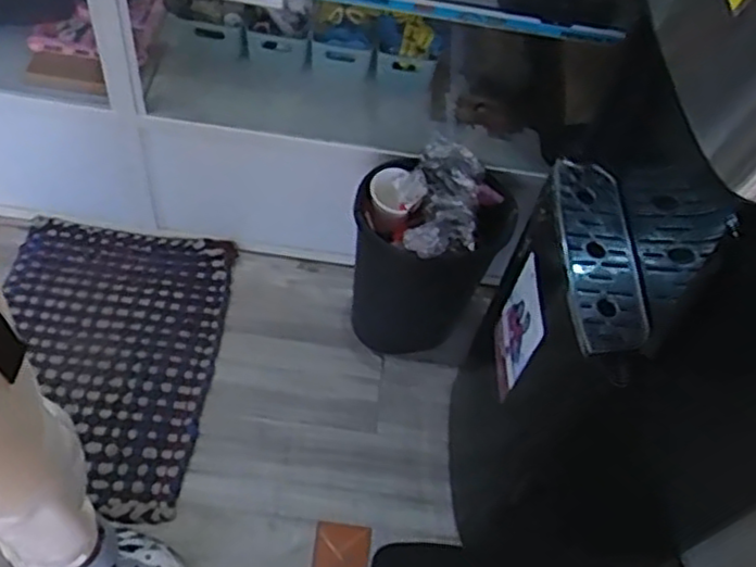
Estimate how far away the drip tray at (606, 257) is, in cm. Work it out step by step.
Edges: (578, 162), (614, 353)
Physical span ≈ 19.6 cm
Span in pixels = sqrt((614 - 578)^2 + (353 - 162)^2) = 194 px
Focal length ≈ 740 px
Depth = focal length * physical span / span in pixels = 740 * 19.6 / 194 = 74.8 cm
